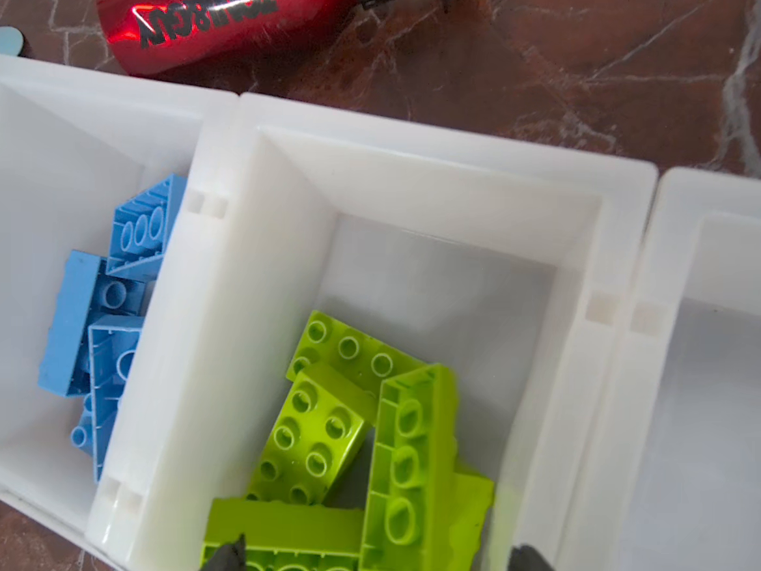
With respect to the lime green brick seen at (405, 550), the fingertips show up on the left side of the frame.
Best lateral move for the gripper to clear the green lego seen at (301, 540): right.
